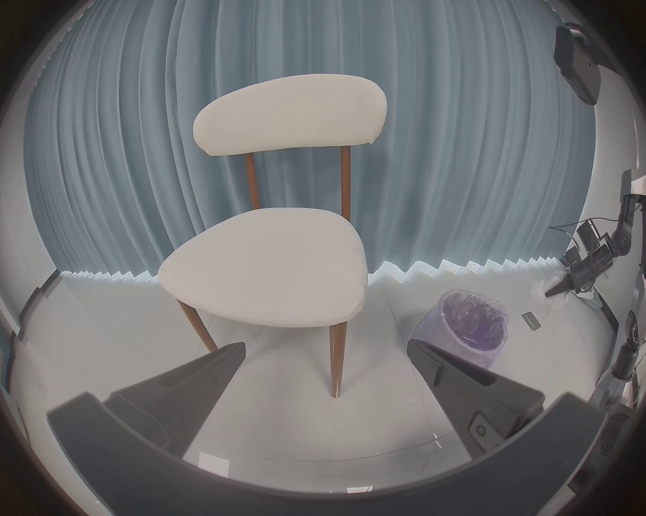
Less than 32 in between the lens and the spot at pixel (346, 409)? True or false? True
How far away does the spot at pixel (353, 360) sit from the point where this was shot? 21.6 in
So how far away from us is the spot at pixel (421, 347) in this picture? 3.0 in
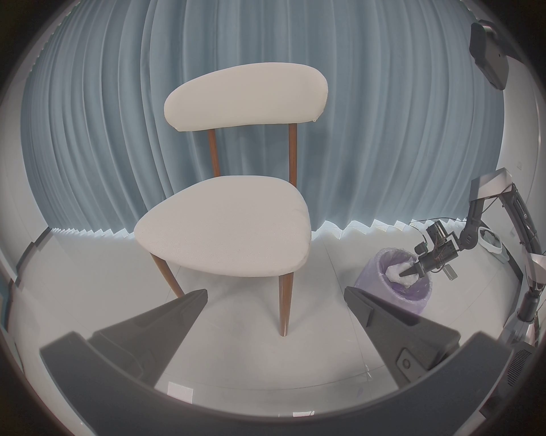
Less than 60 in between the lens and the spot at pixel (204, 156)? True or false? True
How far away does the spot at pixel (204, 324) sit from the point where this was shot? 18.5 in
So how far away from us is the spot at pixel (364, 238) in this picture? 33.6 in
